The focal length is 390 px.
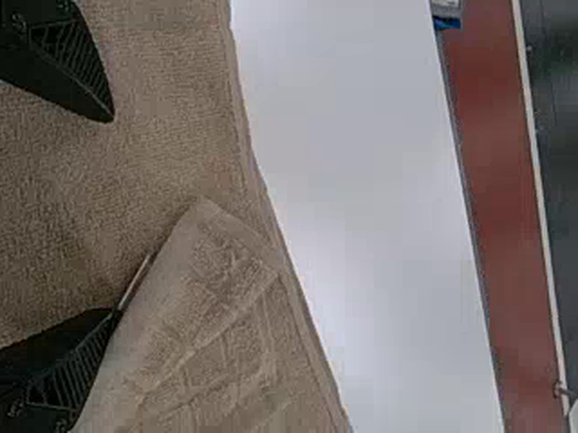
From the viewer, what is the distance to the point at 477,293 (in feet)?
1.414

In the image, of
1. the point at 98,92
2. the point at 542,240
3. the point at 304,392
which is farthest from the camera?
the point at 542,240

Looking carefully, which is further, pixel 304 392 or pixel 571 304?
pixel 571 304

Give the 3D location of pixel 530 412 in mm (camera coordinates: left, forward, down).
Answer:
(-1506, 2527, 1229)

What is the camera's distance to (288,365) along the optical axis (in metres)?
0.260

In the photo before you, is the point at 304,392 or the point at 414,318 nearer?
the point at 304,392

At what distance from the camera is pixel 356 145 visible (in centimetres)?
31.0

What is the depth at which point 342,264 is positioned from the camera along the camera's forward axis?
302 millimetres

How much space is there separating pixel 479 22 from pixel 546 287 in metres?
1.752

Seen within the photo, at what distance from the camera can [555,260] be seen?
9.101ft

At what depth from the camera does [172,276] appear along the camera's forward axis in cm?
20.0

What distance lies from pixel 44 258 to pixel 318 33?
230 mm

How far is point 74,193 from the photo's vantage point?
0.176m

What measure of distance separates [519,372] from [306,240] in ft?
8.923

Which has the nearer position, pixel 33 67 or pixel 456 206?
pixel 33 67

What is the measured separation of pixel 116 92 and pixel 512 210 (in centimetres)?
260.2

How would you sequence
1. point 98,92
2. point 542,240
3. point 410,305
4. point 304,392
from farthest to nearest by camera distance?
point 542,240
point 410,305
point 304,392
point 98,92

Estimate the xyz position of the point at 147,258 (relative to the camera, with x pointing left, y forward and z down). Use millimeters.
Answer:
(74, 199, 22)

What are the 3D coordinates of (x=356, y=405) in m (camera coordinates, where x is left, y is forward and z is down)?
(-0.053, 0.315, 0.151)

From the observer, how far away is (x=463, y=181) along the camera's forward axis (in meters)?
2.034

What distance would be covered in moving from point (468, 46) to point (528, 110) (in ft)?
2.459

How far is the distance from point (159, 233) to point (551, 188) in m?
3.149

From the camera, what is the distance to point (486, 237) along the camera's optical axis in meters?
2.186
